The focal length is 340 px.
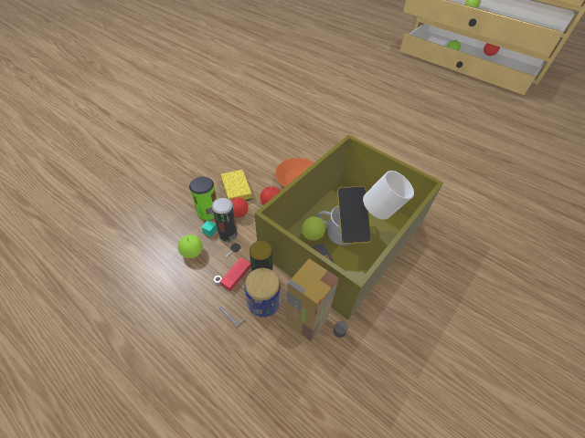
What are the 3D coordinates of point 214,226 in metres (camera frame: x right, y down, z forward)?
(-0.220, 0.022, 0.952)

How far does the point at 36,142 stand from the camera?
1.19m

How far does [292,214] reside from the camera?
0.96 meters

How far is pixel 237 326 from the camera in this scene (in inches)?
31.44

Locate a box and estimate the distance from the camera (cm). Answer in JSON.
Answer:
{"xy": [310, 298], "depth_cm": 63.2}

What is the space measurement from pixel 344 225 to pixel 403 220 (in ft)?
0.78

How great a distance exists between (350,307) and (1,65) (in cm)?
184.2

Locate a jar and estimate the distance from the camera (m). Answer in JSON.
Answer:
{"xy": [262, 292], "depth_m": 0.745}

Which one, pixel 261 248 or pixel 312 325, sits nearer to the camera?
pixel 312 325

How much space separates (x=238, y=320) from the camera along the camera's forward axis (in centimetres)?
81.1

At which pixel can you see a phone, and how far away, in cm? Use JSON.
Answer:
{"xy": [353, 215], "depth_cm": 89.5}

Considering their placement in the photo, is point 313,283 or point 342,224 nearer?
point 313,283

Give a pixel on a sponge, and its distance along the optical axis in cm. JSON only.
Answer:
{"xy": [236, 185], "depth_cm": 104.8}

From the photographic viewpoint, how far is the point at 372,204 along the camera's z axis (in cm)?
86.1

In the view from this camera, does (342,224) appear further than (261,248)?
Yes

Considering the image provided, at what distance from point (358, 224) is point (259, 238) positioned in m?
0.26

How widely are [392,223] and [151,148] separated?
2.815 feet

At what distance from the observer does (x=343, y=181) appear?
3.655 feet

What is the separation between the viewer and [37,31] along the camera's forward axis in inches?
67.99

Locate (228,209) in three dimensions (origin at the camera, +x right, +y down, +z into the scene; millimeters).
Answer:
(-161, -24, 855)

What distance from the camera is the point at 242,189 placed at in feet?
3.41
